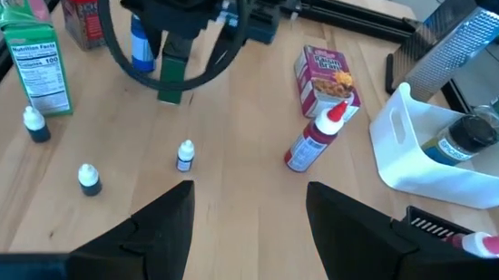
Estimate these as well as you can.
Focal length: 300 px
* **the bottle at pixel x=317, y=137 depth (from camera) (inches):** 13.0
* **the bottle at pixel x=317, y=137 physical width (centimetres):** 3.2
